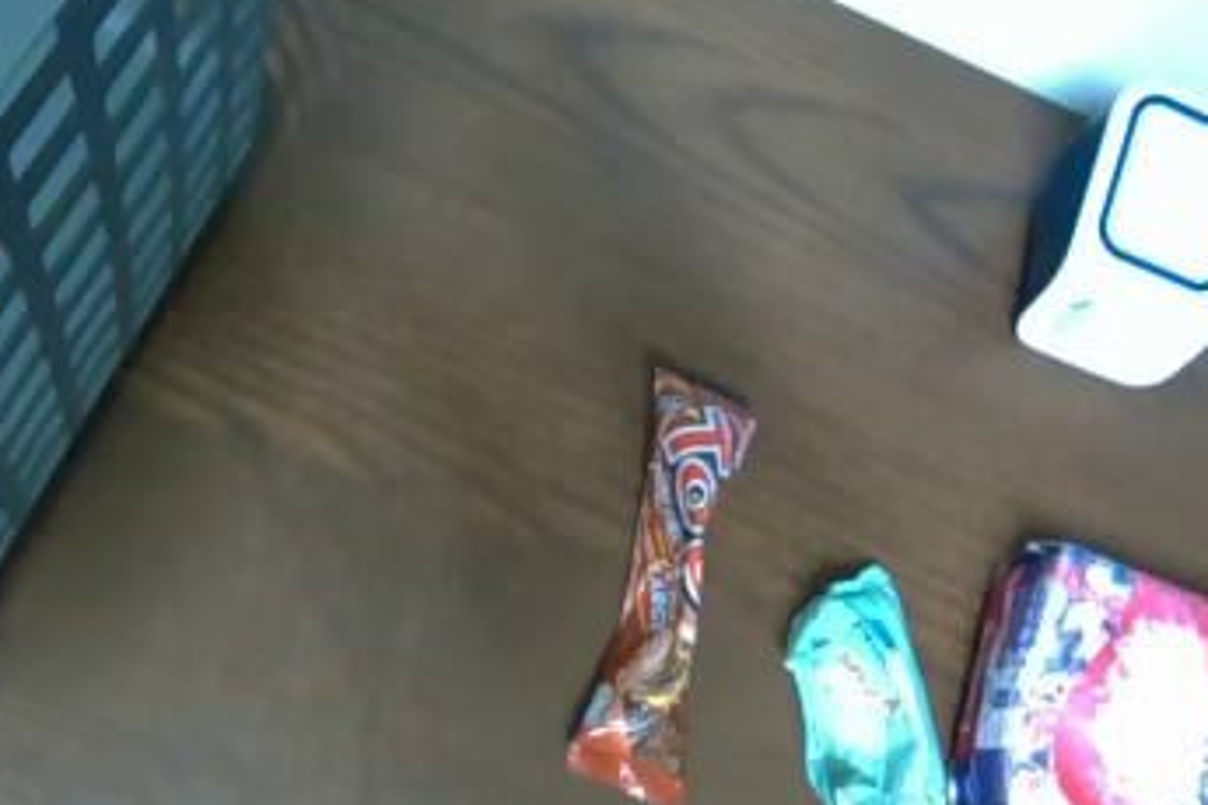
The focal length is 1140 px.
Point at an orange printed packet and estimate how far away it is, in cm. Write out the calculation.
Pixel: (625, 750)
Edge pixels: (622, 788), (701, 389)
Size in pixels = √((701 - 622)² + (788 - 389)²) = 407 px
Physical size ≈ 16.9 cm
Depth = focal length · physical size / size in pixels = 1140 · 16.9 / 407 = 47.3 cm
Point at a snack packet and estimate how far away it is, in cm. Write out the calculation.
Pixel: (873, 743)
Edge pixels: (806, 734), (930, 709)
Size in pixels = √((930 - 806)² + (734 - 709)²) = 126 px
Physical size ≈ 5.2 cm
Depth = focal length · physical size / size in pixels = 1140 · 5.2 / 126 = 47.0 cm
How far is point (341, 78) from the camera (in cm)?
51.8
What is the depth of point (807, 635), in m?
0.473
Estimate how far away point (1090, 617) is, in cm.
47.3
